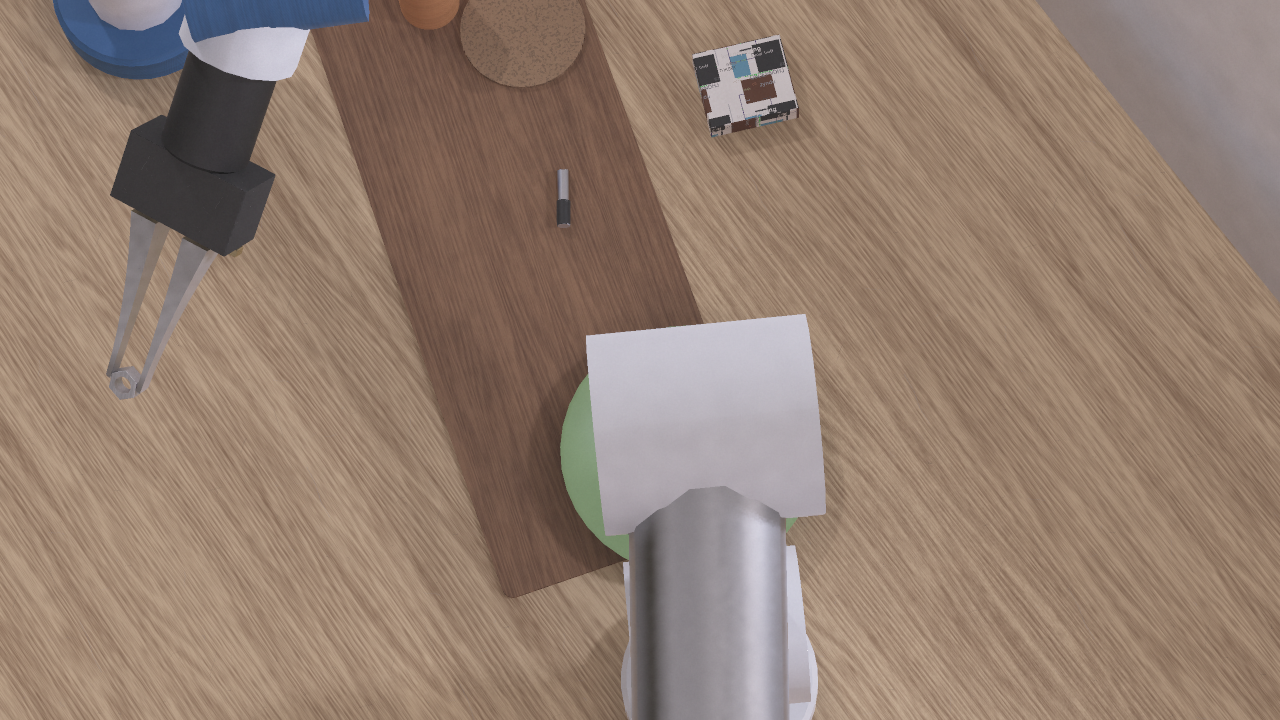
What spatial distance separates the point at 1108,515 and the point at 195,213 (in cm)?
73.9

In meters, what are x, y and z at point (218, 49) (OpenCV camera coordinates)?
(-0.262, -0.193, 2.209)

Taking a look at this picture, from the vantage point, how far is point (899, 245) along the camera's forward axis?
2.67 meters

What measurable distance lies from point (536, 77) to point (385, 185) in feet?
0.47

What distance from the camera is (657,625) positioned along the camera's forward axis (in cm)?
184.5

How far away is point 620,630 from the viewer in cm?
259.0

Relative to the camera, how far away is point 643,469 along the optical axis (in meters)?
1.83

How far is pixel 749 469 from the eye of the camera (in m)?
1.83

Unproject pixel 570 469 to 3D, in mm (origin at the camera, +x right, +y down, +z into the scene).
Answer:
(-51, 80, 2603)

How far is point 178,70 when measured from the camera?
2.73 metres

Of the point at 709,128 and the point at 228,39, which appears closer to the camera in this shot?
the point at 228,39

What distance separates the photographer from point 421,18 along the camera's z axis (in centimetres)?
271.2

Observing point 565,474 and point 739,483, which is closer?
point 739,483

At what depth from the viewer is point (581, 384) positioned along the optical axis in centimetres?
262.0

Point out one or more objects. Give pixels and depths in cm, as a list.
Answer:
- nut [119,386]: 236.1 cm
- box [745,85]: 269.1 cm

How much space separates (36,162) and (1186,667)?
0.94 m

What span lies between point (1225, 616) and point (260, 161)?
2.626ft

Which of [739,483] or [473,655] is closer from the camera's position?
[739,483]
